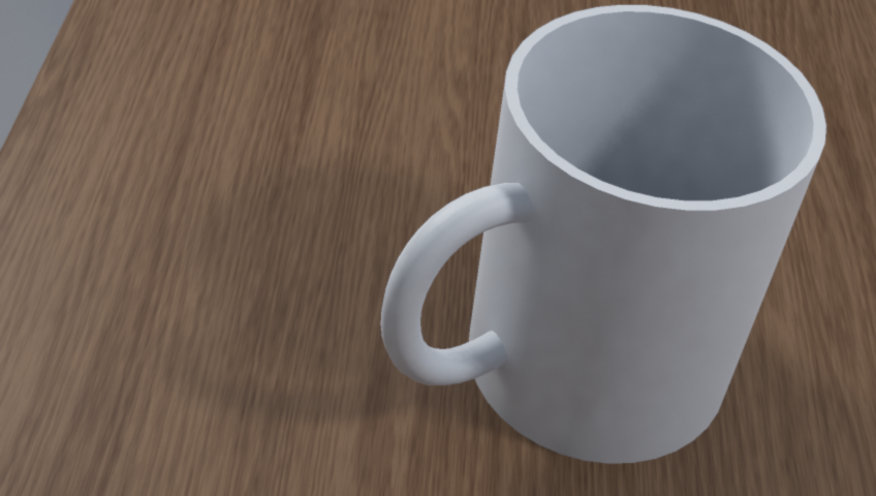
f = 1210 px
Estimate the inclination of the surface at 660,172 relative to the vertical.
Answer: 0°
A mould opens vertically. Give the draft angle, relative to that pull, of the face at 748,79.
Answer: 0°
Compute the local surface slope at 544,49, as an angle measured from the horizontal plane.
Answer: 90°
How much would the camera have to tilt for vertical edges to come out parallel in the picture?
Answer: 46°
